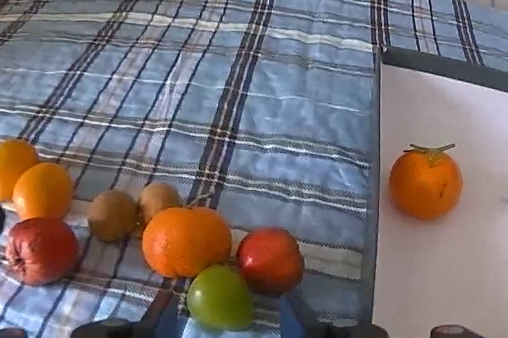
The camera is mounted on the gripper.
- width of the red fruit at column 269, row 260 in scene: 3 centimeters
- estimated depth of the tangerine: 22 centimeters
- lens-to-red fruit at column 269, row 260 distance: 20 centimeters
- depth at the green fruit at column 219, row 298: 19 centimeters
